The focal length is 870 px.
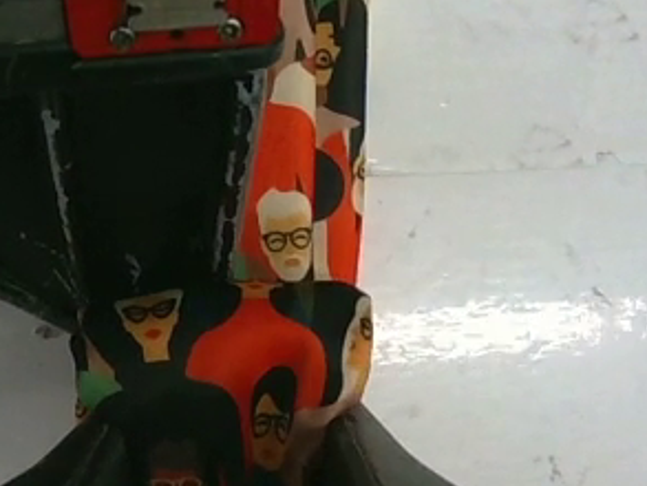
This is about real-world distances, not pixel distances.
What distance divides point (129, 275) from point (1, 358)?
0.049 m

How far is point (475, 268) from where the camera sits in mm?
177

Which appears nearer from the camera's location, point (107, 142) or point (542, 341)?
point (107, 142)

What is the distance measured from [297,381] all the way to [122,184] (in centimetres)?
3.7

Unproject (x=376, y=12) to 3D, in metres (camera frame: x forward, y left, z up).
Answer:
(0.166, -0.009, 0.043)

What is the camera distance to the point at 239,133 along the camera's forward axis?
0.108 meters

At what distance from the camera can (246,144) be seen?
4.30 inches

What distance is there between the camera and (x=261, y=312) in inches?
4.89

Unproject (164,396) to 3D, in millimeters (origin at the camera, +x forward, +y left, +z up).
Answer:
(123, 23, -22)

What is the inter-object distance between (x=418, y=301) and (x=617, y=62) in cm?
5.9

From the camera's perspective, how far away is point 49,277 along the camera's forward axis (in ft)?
0.429

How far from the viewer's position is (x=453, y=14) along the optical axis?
168 mm

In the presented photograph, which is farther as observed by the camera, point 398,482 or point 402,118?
point 402,118

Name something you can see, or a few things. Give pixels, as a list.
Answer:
- tie (270, 341)

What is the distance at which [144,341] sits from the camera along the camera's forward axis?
12.5 centimetres

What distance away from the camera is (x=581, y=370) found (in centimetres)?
18.4

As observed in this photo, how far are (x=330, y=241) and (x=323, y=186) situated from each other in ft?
0.035

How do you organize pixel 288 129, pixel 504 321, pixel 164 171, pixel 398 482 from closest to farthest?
pixel 398 482, pixel 164 171, pixel 288 129, pixel 504 321
